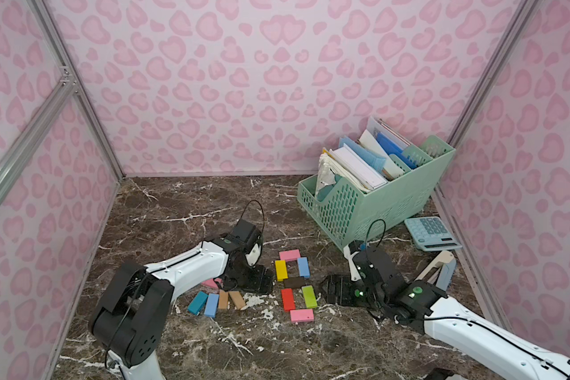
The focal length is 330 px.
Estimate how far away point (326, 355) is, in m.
0.834
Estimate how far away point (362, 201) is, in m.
0.825
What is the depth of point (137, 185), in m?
1.215
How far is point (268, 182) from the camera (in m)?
1.216
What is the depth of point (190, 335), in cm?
86.8
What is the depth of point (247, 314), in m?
0.904
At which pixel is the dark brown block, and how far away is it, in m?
(290, 282), 0.959 m
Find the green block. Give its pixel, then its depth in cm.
(311, 301), 90.8 cm
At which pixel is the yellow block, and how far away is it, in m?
(282, 271), 0.973 m
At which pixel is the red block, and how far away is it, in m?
(288, 294), 0.927 m
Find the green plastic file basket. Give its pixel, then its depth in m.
(352, 218), 0.896 m
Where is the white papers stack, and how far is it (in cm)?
(335, 162), 89.8 cm
